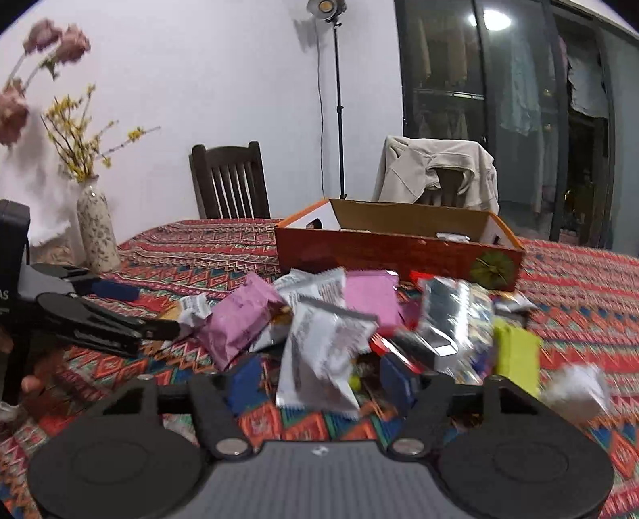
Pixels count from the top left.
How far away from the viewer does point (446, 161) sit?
About 45.0 inches
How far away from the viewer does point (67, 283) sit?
About 7.8 inches
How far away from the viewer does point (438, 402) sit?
About 2.8 inches
